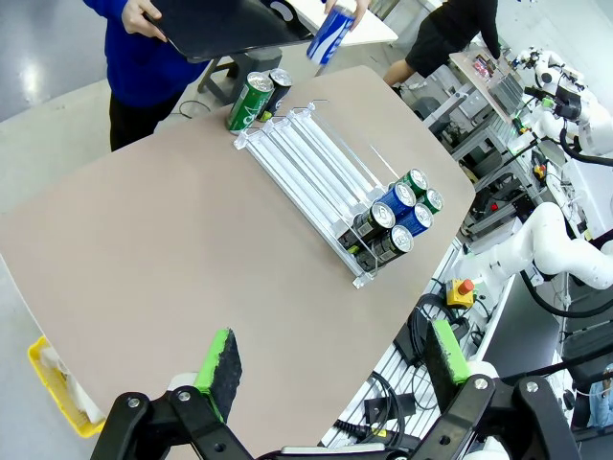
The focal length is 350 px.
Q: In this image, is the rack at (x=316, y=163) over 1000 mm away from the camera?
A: No.
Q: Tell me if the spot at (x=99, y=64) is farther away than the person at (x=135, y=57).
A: Yes.
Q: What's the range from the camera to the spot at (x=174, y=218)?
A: About 543 mm.
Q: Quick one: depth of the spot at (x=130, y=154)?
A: About 547 mm.
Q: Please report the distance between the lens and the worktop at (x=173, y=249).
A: About 522 mm.
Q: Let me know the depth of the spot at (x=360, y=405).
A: About 718 mm.
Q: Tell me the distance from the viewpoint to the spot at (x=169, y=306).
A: About 481 mm.
